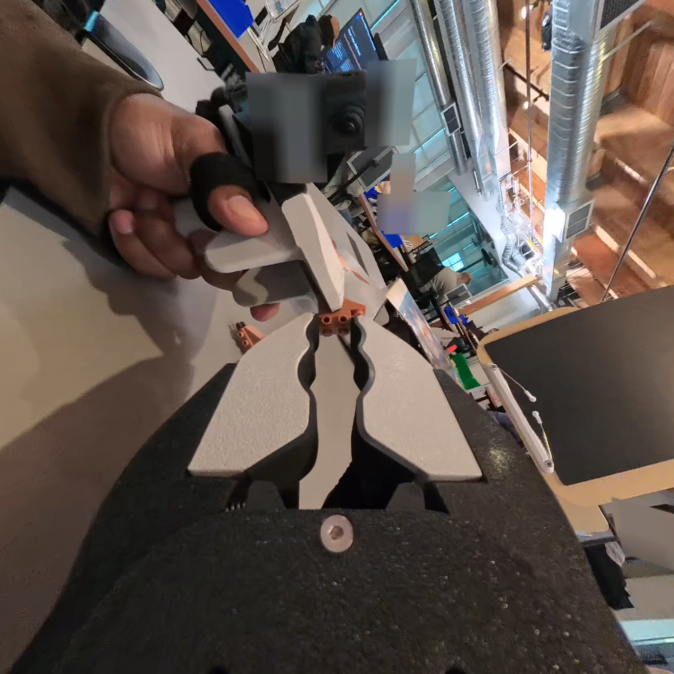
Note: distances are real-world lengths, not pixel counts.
Question: distance from the spot at (616,256) to the spot at (423,592)?
Answer: 629.7 centimeters

Question: In terms of distance to the camera, which is greater: the spot at (330,401) or the spot at (423,592)?
Answer: the spot at (330,401)

Question: Based on this photo, what's the distance between the spot at (602,66) and the spot at (577,462)?
Answer: 343.2 centimeters

